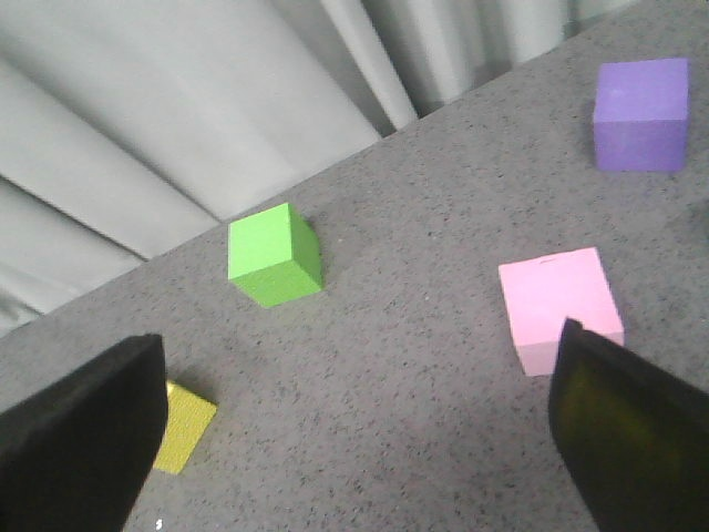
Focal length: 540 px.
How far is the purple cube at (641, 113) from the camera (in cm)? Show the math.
Physical size ≈ 8.0 cm
Edge pixels: (641, 61), (641, 170)
Size in pixels = 170 − 61 = 109 px
Depth = focal length × physical size ÷ size in pixels = 540 × 8.0 ÷ 109 = 39.6 cm
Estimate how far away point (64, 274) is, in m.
0.570
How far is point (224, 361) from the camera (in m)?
0.486
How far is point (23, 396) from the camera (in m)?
0.557
